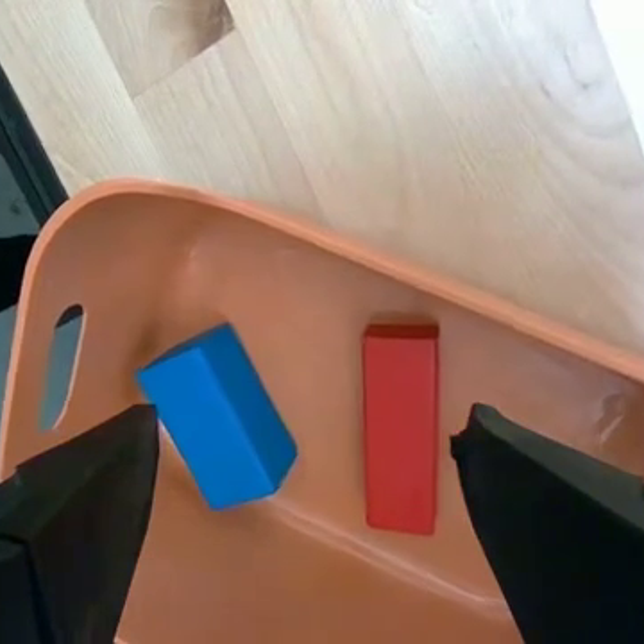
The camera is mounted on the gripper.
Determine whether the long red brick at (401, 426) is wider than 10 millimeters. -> yep
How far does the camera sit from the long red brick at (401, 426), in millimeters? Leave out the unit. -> 200
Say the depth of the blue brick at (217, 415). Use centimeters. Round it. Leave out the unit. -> 20
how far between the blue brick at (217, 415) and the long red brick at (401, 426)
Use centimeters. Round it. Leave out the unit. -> 6
